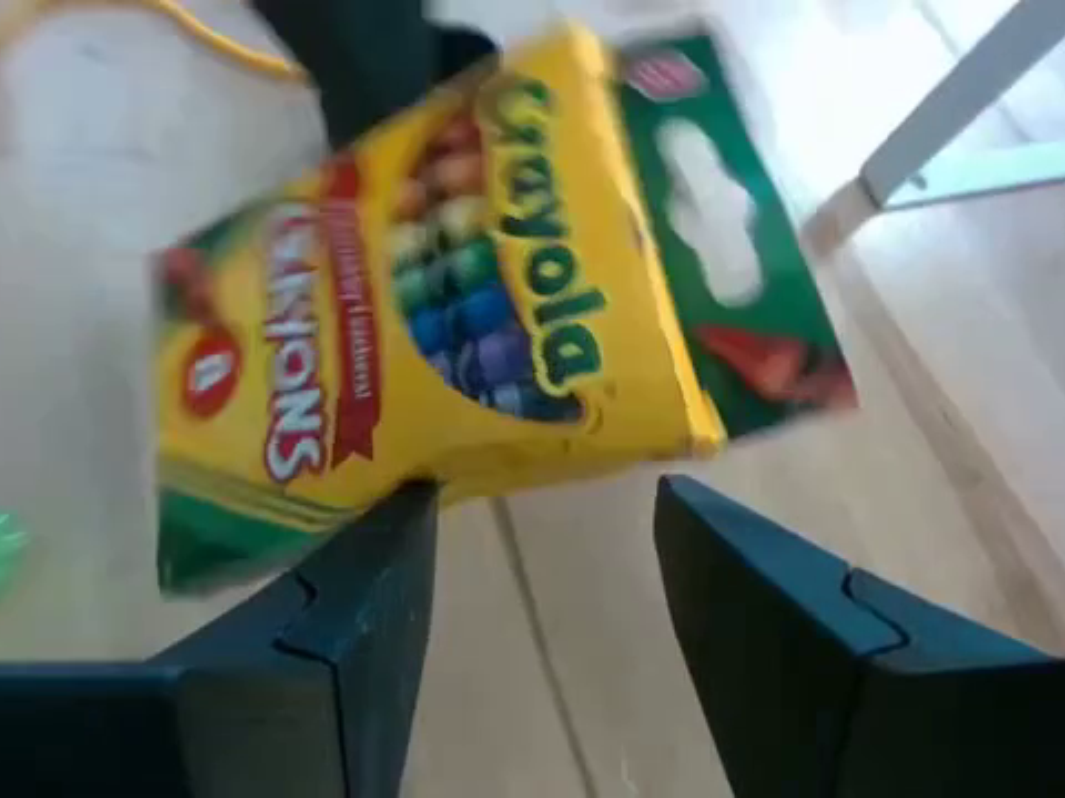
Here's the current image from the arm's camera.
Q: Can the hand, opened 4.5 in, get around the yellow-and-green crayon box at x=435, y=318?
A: yep
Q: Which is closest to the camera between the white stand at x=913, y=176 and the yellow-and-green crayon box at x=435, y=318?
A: the yellow-and-green crayon box
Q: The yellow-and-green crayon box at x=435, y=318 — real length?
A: approx. 4.0 in
